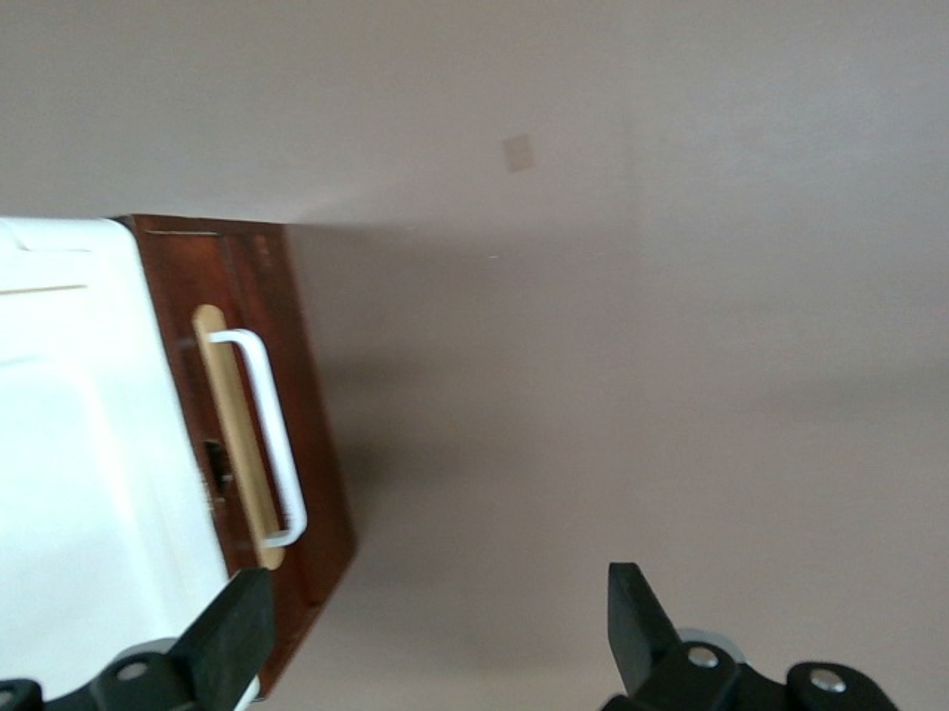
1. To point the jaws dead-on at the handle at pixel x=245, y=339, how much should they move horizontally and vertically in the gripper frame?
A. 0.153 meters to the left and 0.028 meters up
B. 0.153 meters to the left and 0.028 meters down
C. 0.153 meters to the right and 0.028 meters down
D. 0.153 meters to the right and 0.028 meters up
A
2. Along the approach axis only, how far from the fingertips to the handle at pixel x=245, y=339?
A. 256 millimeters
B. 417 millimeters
A
